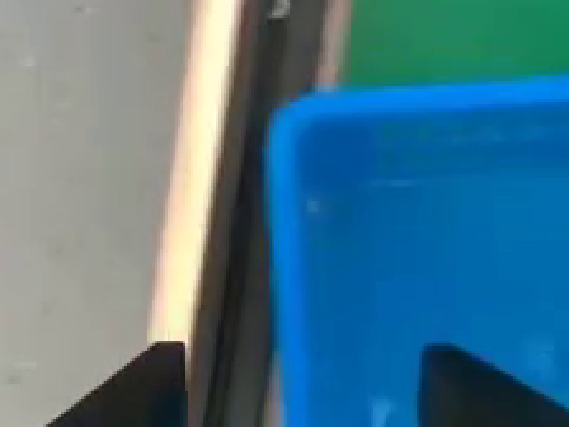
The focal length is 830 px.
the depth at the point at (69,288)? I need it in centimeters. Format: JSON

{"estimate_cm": 106.9}

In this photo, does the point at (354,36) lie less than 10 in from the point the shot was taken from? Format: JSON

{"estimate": true}

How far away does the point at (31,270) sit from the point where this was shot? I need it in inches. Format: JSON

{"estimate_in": 42.2}

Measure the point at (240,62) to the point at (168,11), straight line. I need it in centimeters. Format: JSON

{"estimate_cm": 89.4}

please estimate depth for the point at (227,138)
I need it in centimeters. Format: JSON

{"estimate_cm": 18.6}

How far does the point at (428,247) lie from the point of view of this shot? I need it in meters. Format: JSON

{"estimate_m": 0.193}

